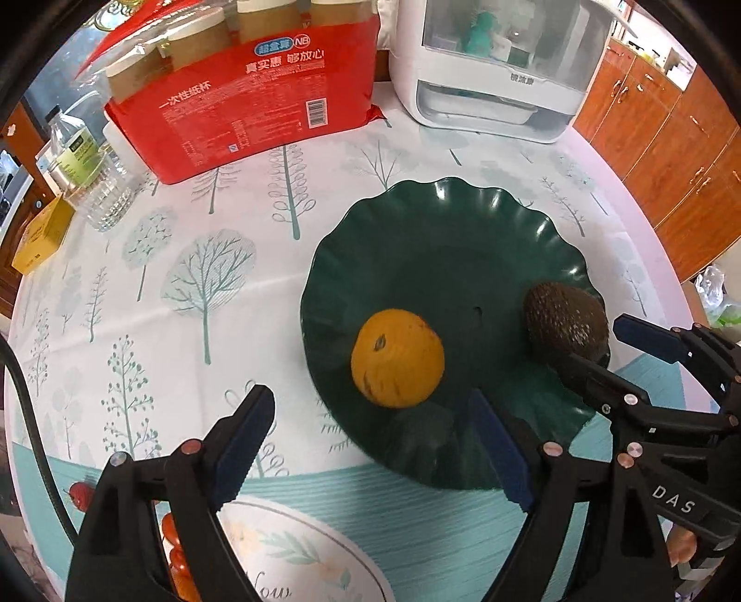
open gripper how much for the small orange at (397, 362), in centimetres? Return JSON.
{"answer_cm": 5.0}
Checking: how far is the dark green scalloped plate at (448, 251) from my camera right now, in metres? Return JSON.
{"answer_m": 0.216}
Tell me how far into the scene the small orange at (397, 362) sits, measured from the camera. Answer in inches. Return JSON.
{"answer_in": 5.6}
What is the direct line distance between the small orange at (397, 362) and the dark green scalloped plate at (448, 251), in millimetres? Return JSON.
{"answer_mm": 115}
